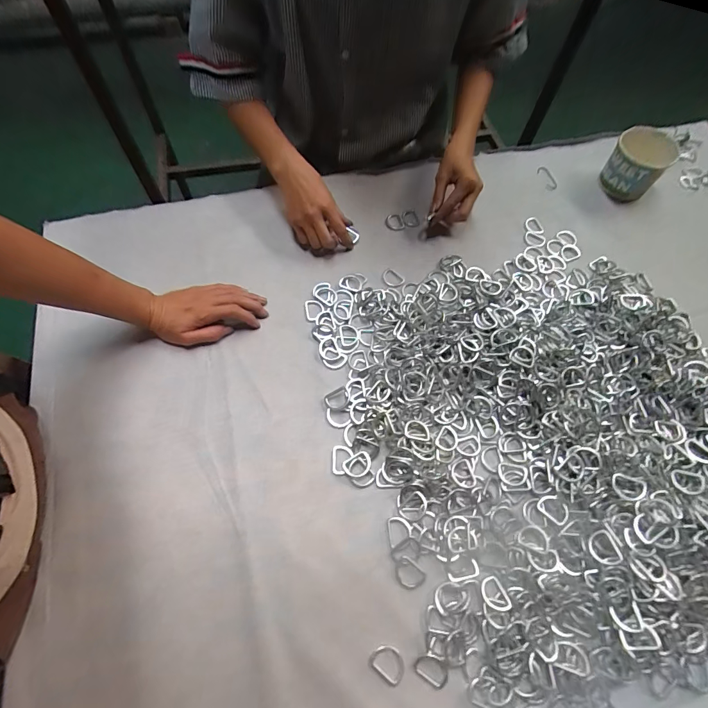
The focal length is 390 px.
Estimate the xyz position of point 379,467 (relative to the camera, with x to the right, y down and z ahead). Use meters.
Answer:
(0.031, 0.134, 0.460)

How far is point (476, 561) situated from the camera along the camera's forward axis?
41.7 cm

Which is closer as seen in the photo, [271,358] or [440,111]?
[271,358]

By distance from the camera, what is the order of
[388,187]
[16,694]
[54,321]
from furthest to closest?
[388,187], [54,321], [16,694]

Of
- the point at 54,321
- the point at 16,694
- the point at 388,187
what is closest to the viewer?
the point at 16,694

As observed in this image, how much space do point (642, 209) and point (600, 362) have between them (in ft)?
1.122

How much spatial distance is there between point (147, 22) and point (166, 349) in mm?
1511

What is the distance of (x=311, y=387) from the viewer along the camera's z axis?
50.4cm

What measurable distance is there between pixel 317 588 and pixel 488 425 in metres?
0.271

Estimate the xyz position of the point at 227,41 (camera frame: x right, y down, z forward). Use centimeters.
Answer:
(-16.7, -41.4, 51.6)

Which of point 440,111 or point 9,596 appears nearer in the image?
point 9,596

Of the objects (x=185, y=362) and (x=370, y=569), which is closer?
(x=370, y=569)

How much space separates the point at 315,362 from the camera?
1.701ft

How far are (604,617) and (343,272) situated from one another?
0.507m

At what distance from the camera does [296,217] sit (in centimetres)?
57.7

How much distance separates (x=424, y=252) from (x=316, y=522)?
40.9 centimetres

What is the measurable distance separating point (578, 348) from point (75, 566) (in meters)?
0.638

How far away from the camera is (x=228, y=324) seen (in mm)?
521

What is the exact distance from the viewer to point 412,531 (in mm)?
432

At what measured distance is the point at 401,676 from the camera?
1.244 ft

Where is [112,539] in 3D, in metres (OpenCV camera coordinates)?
(-0.262, 0.200, 0.422)

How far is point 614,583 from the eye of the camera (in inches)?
15.65

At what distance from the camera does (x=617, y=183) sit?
2.068ft
